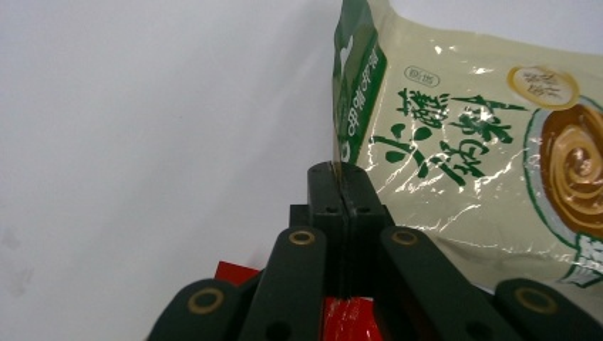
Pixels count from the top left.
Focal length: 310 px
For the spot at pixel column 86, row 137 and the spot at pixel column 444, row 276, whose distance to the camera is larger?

the spot at pixel column 86, row 137

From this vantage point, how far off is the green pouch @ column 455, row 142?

around 135 millimetres

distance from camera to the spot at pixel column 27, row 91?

around 175 millimetres

